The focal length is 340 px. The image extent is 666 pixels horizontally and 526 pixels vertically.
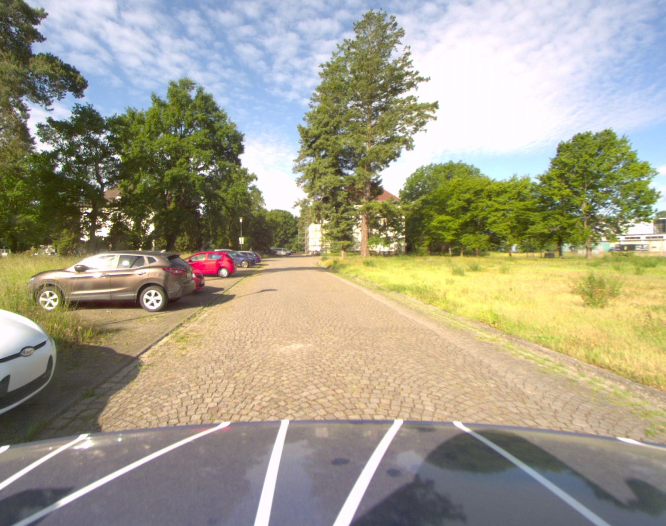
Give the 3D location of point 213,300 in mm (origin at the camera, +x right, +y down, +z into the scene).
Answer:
(-4131, 1274, 10988)

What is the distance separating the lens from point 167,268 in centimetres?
825

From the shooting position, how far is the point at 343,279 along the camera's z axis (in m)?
18.0

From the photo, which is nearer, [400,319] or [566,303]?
[400,319]

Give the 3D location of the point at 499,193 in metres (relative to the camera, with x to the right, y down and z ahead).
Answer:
(19.62, -8.51, 43.96)

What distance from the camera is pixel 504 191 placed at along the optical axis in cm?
4340

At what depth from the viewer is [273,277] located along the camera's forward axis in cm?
1885

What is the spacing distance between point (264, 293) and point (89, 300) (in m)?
5.73

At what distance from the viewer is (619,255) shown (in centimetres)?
3061

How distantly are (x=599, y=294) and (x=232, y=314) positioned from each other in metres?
9.09

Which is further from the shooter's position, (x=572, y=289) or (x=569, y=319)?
(x=572, y=289)

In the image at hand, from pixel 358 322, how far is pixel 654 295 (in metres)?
10.5

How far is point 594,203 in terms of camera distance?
110ft

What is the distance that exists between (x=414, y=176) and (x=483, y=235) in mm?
26033

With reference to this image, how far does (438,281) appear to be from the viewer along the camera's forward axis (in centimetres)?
1583

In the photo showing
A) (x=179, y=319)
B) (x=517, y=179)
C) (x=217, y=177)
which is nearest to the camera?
(x=179, y=319)

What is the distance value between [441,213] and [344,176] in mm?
16037

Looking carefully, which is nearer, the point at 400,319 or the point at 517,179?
the point at 400,319

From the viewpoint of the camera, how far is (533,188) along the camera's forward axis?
37256 millimetres

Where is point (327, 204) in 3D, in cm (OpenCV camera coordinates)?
(-125, -832, 4782)

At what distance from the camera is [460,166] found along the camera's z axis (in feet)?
209

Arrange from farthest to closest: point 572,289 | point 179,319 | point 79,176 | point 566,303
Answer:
point 79,176 → point 572,289 → point 566,303 → point 179,319

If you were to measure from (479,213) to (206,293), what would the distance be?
129 ft
